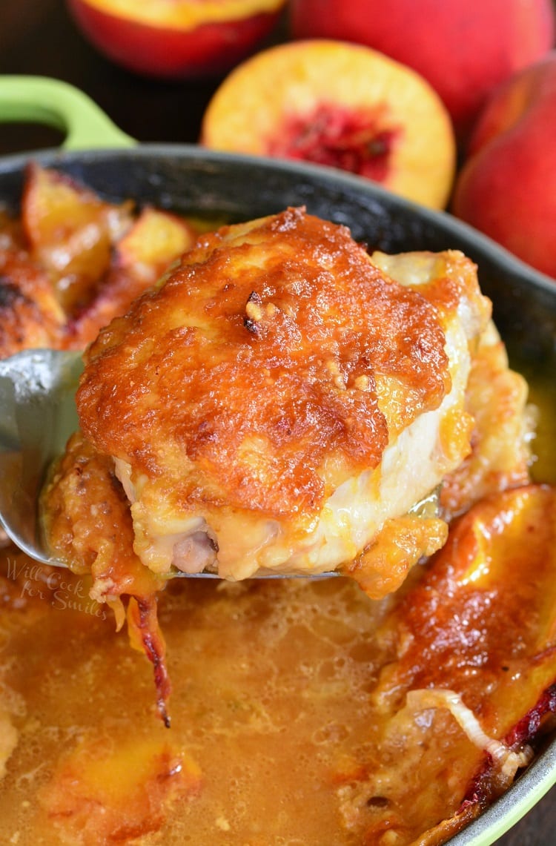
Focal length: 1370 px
Operator: Roughly how long would you say the peach half near <336, 116> is (centimeters)? A rough figure will do. Answer in JSON.
Robot: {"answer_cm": 7}
Operator: Sanity check: how long is the red pit cavity of peach really (centimeters)? A rough figure will do. Answer in JSON.
Robot: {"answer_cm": 4}
